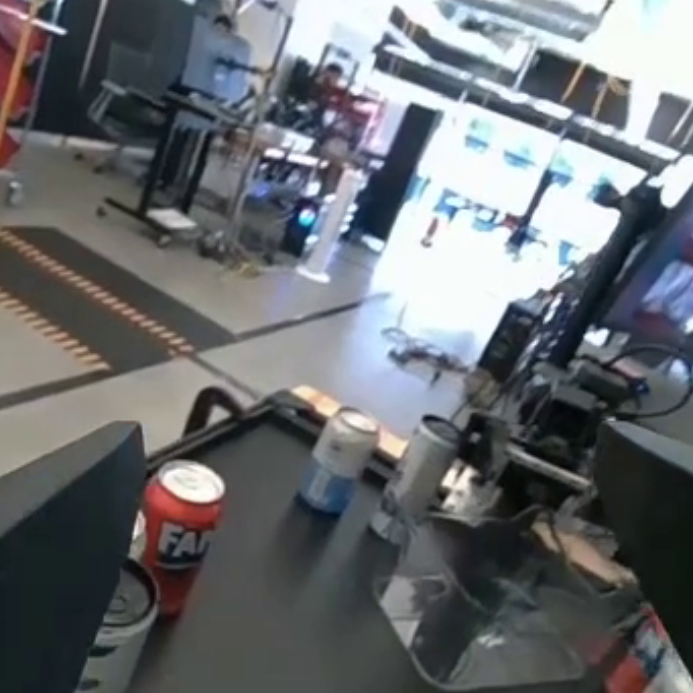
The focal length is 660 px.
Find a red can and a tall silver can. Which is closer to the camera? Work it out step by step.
Red can: pixel (185, 486), depth ≈ 53.0 cm
Tall silver can: pixel (411, 490), depth ≈ 77.6 cm
Compare the depths: 53.0 < 77.6
Answer: red can
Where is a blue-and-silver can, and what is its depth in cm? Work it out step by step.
Pixel: (348, 435)
Opposite edges: (315, 509), (361, 412)
Span in the image = √((361 - 315)² + (509 - 412)²) = 107 px
Physical span ≈ 13.2 cm
Depth = focal length × physical span / span in the image = 660 × 13.2 / 107 = 81.4 cm
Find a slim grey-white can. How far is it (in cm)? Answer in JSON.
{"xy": [133, 608], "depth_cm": 35.8}
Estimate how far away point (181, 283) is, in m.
3.90
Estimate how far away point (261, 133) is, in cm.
497.3
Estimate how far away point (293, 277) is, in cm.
493.5
